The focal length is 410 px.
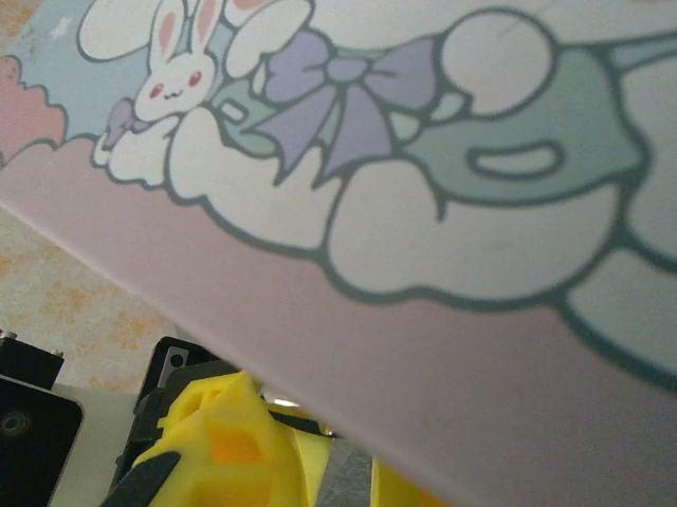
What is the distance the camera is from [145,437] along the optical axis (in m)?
0.146

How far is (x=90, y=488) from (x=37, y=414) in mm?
34

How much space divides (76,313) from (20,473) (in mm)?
501

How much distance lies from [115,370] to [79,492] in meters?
0.516

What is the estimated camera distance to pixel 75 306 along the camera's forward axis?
1.840ft

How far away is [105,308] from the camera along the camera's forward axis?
0.586m

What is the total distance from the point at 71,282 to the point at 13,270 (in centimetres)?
6.5

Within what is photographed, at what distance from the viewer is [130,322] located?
0.608 metres

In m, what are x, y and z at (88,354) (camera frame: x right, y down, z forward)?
(-0.355, 0.146, 0.571)

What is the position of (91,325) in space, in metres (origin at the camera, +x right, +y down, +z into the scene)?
(-0.352, 0.106, 0.574)

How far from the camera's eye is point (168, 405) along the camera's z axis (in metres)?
0.148

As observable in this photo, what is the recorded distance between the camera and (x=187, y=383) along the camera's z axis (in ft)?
0.494

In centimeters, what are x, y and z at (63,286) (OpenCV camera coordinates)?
(-37.6, 5.0, 55.2)

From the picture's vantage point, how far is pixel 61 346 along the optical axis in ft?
1.808

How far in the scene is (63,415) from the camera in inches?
5.57

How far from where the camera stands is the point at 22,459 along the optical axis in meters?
0.134
